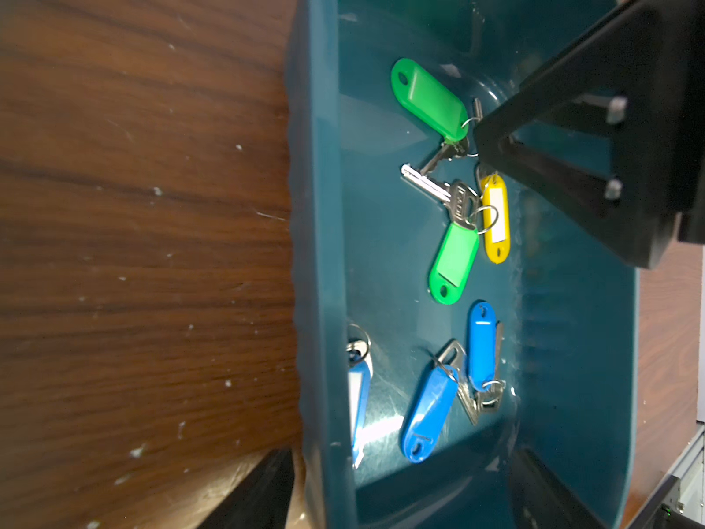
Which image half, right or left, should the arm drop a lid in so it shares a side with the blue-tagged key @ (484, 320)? right
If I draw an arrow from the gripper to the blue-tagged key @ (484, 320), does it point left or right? right
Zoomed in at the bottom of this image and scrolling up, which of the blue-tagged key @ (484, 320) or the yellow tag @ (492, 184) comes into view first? the blue-tagged key
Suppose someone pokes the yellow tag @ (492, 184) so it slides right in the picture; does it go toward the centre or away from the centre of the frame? away from the centre
